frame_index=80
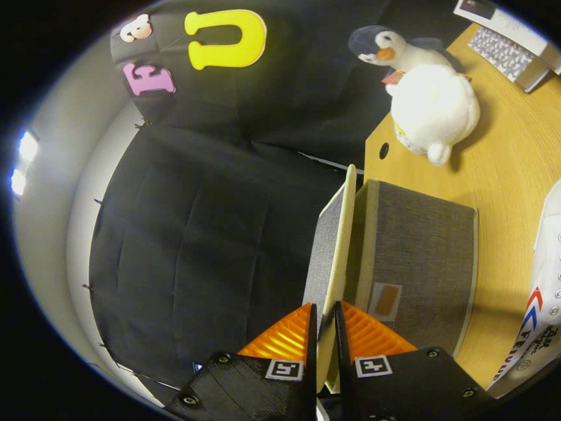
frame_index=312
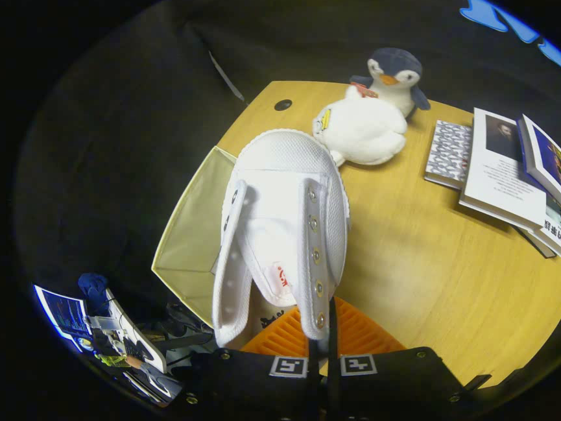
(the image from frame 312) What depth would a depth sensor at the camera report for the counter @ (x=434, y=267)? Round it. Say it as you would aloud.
Twenty-eight centimetres.
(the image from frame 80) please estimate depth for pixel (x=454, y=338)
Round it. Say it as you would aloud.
Thirteen centimetres.
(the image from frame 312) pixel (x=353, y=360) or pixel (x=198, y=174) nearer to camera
Pixel (x=353, y=360).
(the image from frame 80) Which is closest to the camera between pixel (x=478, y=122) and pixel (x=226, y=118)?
Pixel (x=478, y=122).
